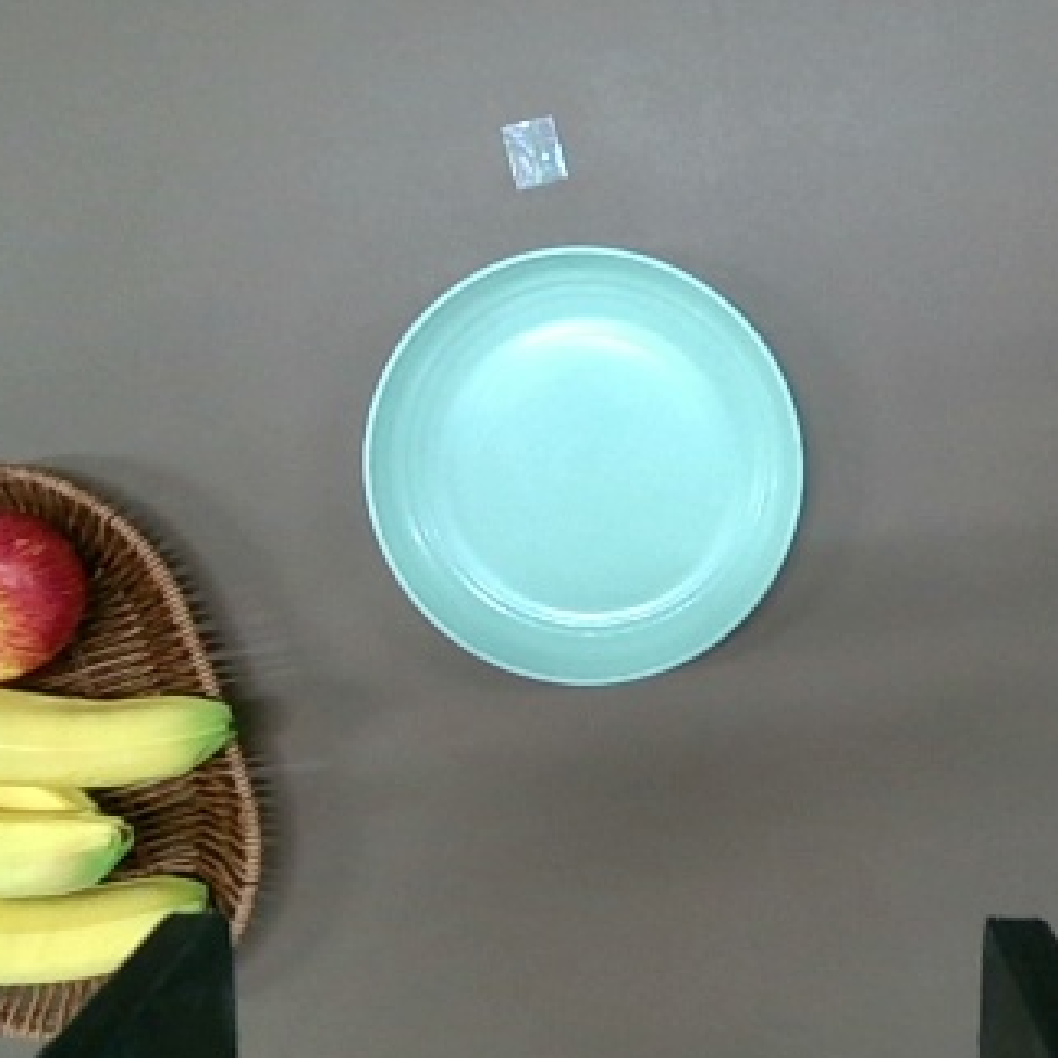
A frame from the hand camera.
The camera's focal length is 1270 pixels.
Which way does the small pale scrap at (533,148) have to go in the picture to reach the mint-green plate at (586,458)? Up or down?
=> down
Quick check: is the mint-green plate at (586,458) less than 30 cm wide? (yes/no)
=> yes
